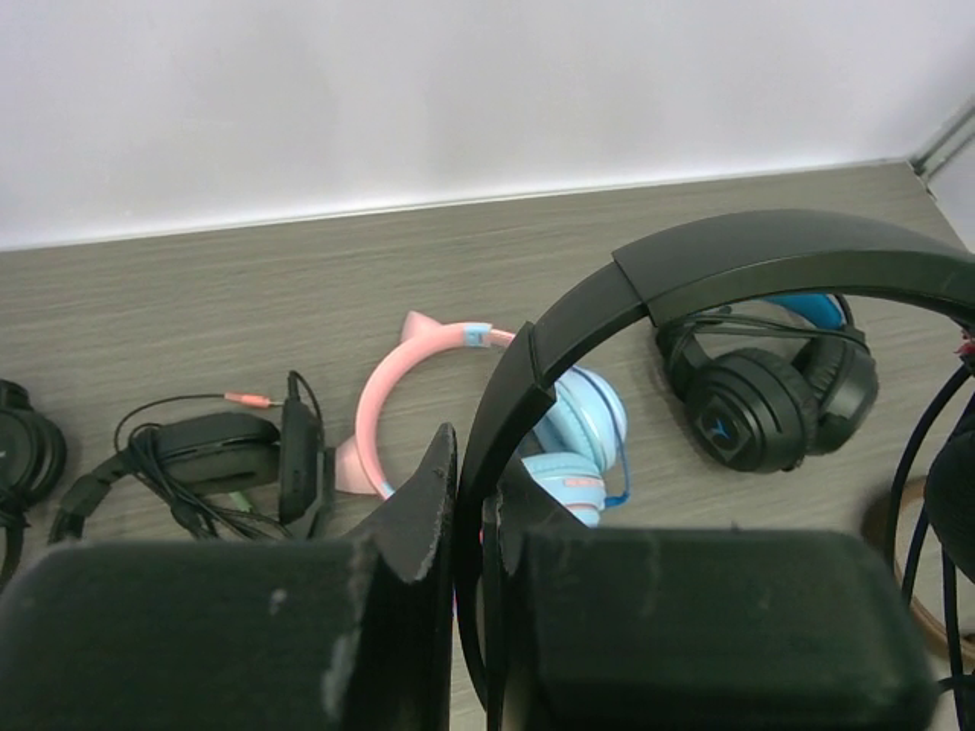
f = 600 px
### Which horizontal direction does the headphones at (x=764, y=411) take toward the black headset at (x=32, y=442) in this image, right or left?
Left

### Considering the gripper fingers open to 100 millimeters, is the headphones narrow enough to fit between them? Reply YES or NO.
NO

